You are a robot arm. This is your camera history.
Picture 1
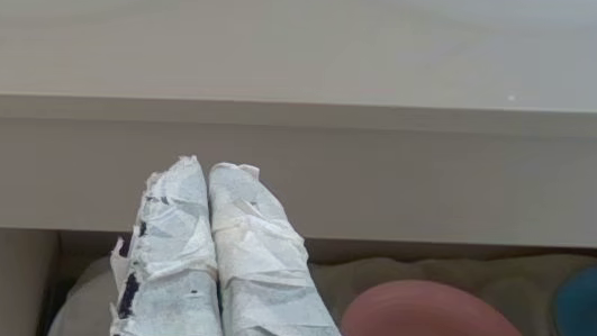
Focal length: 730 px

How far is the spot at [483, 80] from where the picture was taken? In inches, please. 16.0
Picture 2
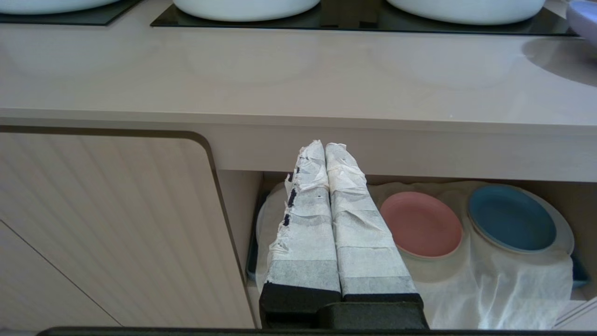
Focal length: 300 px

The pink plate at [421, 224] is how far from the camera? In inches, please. 29.9
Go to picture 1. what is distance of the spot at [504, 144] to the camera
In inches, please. 16.0
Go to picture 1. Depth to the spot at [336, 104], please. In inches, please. 14.7
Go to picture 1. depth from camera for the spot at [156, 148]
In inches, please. 15.0
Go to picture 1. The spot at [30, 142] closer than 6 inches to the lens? No
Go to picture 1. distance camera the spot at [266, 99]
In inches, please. 14.4
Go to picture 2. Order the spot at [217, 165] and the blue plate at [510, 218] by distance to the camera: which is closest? spot at [217, 165]
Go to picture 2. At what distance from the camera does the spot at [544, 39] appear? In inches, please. 20.9
